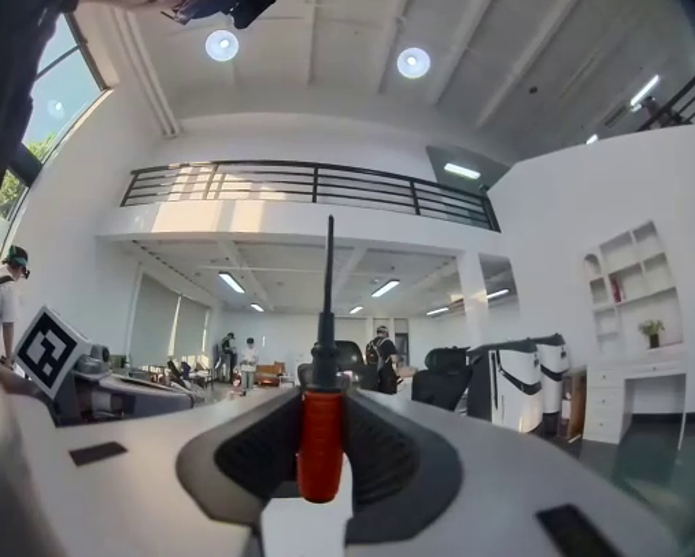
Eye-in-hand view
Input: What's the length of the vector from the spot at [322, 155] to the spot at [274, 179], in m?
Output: 0.996
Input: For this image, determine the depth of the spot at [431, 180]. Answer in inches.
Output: 141.0
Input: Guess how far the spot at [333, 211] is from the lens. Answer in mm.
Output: 2525
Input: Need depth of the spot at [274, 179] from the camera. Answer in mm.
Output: 2792
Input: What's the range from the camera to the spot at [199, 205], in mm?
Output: 2199
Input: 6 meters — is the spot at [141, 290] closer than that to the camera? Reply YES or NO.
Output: YES
